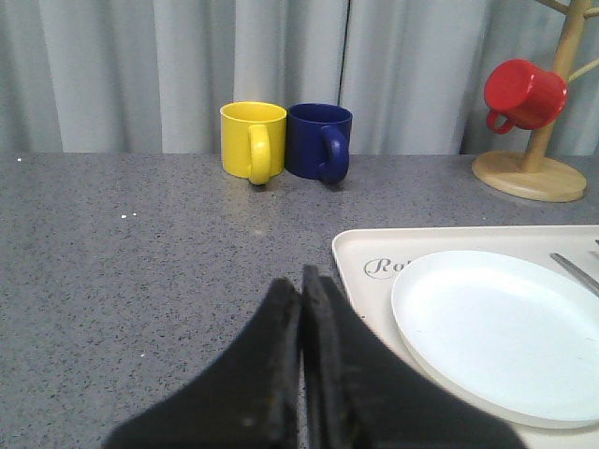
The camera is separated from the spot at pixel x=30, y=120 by 66.9 cm.
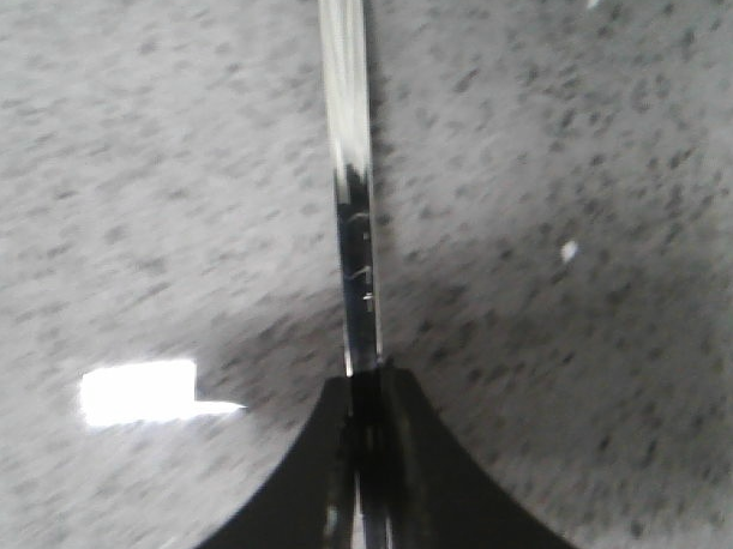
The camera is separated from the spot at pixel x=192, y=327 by 13.2 cm.
